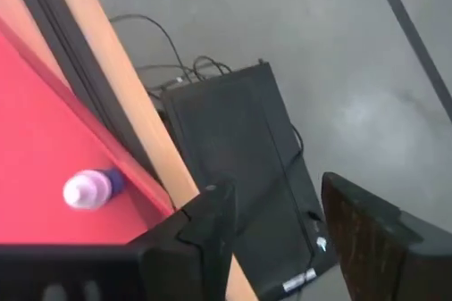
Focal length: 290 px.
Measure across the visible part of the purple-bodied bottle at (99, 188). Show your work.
Actual span ≈ 4.0 cm
Edge pixels: (62, 191), (125, 186)
Span in pixels = √((125 - 62)² + (191 - 186)²) = 63 px
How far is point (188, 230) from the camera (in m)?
0.061
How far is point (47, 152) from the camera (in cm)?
18.7
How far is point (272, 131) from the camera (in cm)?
59.8
